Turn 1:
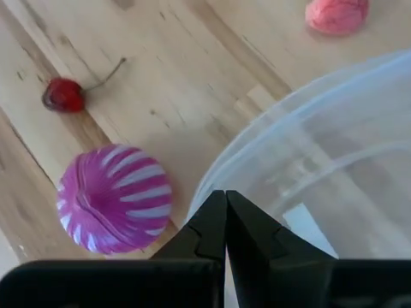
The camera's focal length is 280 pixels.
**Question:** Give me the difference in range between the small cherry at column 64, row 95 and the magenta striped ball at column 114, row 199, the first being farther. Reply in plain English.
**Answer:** Depth difference is 3.8 cm.

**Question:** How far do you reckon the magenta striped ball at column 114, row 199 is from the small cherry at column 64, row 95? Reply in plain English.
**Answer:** Close to 7.8 cm.

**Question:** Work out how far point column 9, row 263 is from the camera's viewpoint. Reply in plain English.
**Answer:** 16.5 cm.

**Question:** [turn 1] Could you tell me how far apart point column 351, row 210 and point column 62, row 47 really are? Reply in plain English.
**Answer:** I'd say 19.9 cm.

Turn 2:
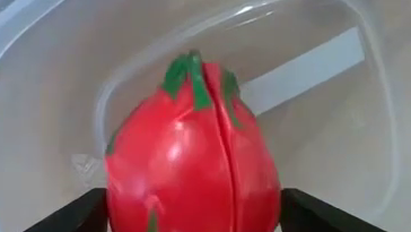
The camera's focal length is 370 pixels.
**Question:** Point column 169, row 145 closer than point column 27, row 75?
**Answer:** yes

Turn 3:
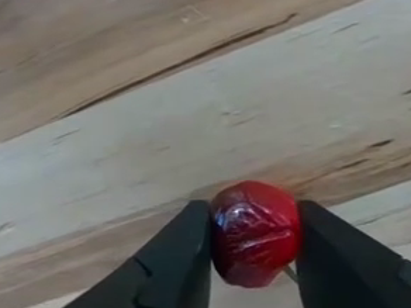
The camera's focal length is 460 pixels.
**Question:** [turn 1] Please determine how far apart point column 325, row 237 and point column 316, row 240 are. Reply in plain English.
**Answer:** I'd say 0.5 cm.

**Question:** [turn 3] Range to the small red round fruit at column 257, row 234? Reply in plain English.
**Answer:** 9.1 cm.

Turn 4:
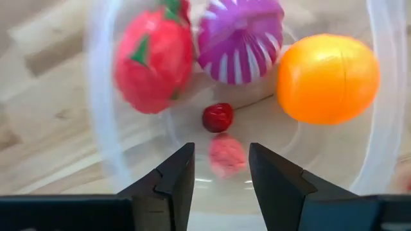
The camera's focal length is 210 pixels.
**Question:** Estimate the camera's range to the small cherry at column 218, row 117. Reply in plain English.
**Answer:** I'd estimate 14.6 cm.

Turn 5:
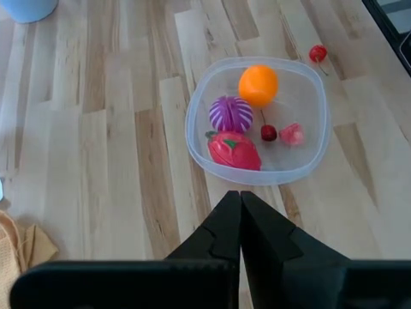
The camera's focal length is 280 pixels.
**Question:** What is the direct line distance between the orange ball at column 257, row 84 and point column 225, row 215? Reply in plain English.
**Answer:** It's about 30.3 cm.

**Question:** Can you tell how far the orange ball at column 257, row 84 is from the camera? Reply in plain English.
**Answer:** It's roughly 35.7 cm from the lens.

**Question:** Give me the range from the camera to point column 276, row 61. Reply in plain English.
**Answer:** Maybe 42.2 cm.

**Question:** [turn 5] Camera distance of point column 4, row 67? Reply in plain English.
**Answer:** The depth is 50.4 cm.

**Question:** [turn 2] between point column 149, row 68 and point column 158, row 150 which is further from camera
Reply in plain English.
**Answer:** That's point column 149, row 68.

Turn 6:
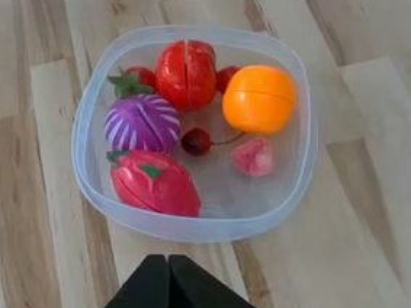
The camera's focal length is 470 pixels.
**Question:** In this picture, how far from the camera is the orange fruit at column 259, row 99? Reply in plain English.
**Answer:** About 35.2 cm.

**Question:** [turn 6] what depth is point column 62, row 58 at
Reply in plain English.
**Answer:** That's 42.9 cm.

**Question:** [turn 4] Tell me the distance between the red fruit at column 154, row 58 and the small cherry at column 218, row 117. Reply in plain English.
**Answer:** About 5.9 cm apart.

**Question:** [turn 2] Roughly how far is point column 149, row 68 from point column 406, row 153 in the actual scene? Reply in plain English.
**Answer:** Somewhere around 10.9 cm.

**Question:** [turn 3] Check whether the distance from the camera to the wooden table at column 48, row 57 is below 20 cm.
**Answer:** yes

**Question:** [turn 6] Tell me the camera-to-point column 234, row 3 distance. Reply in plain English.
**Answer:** About 46.4 cm.

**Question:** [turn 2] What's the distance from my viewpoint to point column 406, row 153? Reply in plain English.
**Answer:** The depth is 15.4 cm.

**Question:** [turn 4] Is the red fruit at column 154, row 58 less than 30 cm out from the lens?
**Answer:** yes

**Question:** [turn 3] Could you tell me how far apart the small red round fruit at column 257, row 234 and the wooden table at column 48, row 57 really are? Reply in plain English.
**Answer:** roughly 5.4 cm

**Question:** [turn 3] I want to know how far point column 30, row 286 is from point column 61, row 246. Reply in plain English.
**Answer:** Somewhere around 1.6 cm.

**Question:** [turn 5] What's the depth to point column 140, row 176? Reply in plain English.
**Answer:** 37.8 cm, roughly.

